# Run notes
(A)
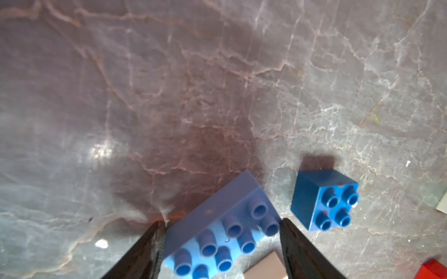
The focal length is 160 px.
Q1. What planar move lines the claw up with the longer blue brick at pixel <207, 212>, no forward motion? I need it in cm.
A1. left: 1 cm and up: 1 cm

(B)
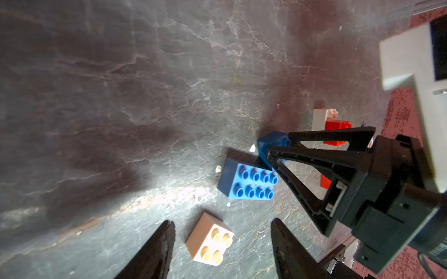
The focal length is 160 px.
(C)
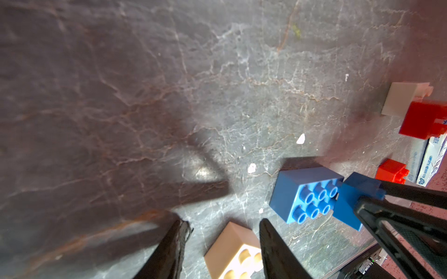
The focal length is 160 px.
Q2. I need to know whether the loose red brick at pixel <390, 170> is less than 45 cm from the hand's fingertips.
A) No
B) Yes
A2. B

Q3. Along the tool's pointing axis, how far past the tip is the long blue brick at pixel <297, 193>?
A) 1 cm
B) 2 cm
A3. B

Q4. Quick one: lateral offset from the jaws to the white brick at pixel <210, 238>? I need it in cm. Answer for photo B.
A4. left: 1 cm

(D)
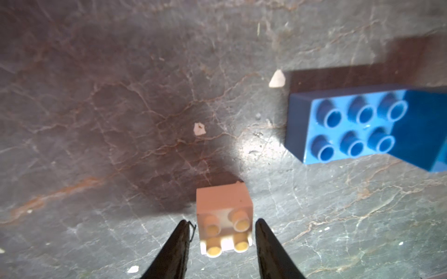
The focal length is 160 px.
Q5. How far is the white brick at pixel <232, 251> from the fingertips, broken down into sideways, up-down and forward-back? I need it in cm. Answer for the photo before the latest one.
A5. right: 1 cm, down: 2 cm and back: 0 cm

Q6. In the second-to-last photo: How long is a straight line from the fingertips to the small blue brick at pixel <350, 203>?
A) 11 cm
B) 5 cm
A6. A

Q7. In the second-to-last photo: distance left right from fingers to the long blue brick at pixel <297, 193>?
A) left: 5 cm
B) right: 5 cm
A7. B

